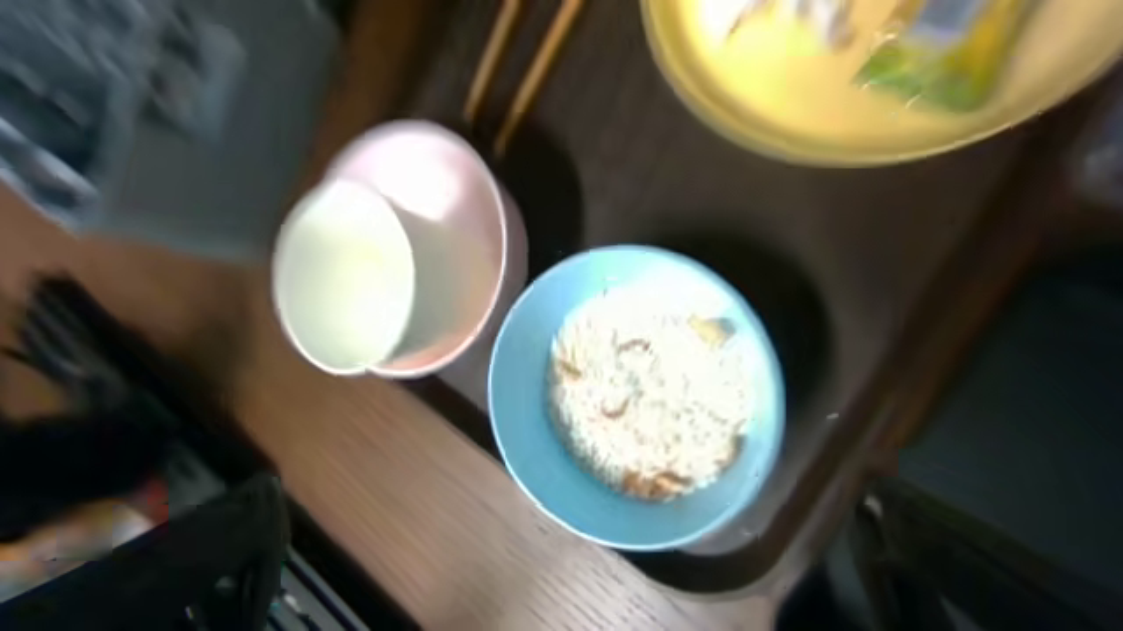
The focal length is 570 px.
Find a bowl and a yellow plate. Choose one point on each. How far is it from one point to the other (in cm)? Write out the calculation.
Bowl: pixel (629, 524), depth ≈ 23.3 cm
Yellow plate: pixel (765, 86), depth ≈ 24.4 cm
Offset across the image ≈ 19.4 cm
Depth offset = 24.4 - 23.3 = 1.1 cm
Straight-line distance = √(offset across the image² + depth offset²) = √(19.4² + 1.1²) = 19.4 cm
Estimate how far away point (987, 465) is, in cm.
21.1
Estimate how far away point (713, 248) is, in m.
0.255
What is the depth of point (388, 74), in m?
0.333
